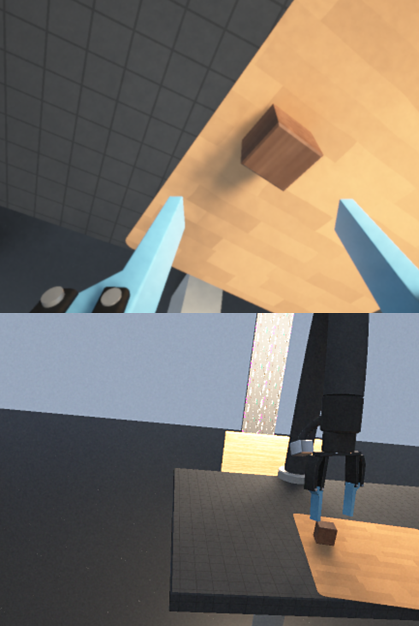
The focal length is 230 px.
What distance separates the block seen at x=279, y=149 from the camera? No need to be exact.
12 cm
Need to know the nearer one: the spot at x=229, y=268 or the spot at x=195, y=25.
The spot at x=195, y=25
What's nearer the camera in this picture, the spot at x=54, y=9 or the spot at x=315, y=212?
The spot at x=54, y=9
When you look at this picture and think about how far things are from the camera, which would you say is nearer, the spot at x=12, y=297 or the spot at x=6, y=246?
The spot at x=6, y=246
